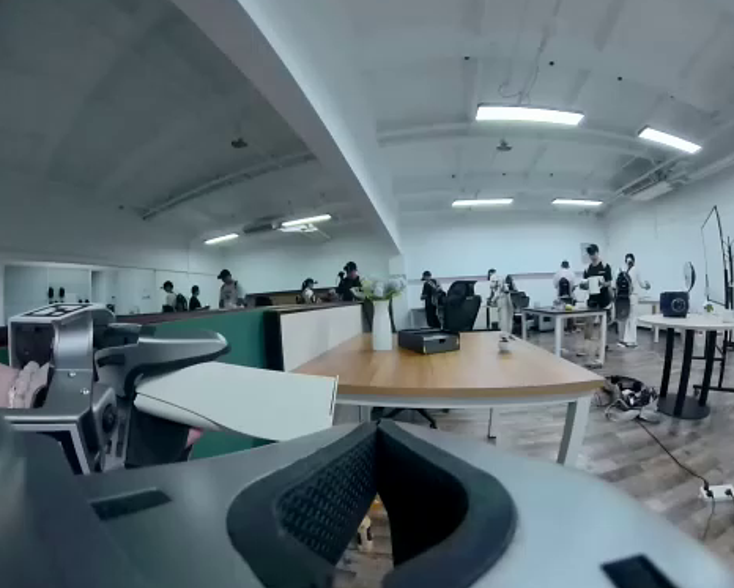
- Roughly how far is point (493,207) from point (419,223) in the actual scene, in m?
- Approximately 1.84 m.
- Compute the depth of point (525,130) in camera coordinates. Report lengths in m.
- Approximately 2.78 m.
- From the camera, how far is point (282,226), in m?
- Approximately 5.34 m.
